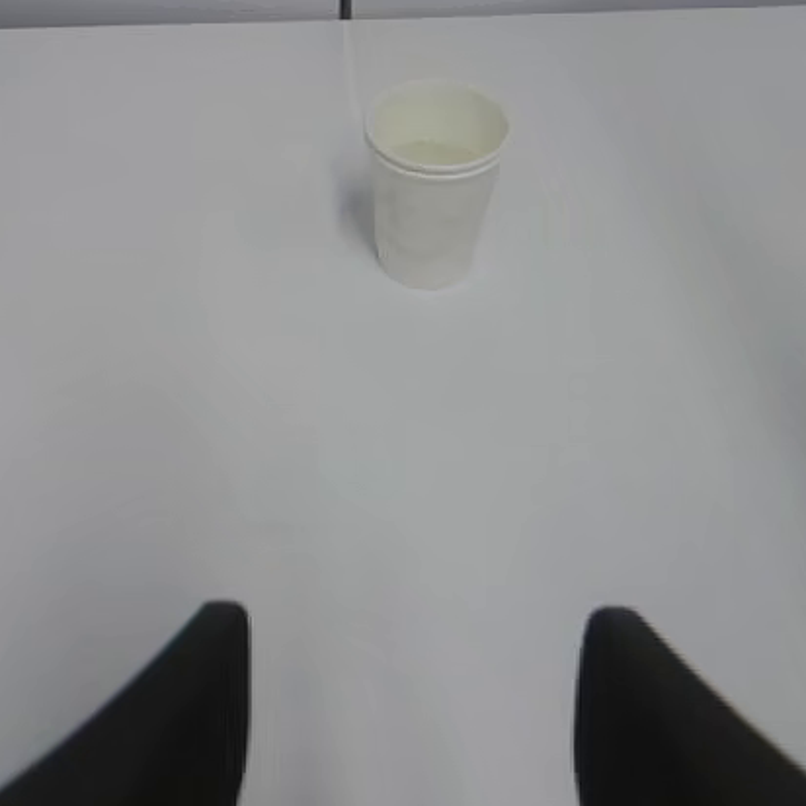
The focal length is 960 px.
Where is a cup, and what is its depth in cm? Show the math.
Position in the image: (434, 131)
Endpoints: (399, 279), (448, 83)
Size in pixels = √((448 - 399)² + (279 - 83)²) = 202 px
Actual size ≈ 10.0 cm
Distance from the camera = focal length × actual size / size in pixels = 960 × 10.0 / 202 = 47.5 cm
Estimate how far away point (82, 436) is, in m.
0.420
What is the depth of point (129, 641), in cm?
35.9
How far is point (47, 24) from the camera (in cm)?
65.6
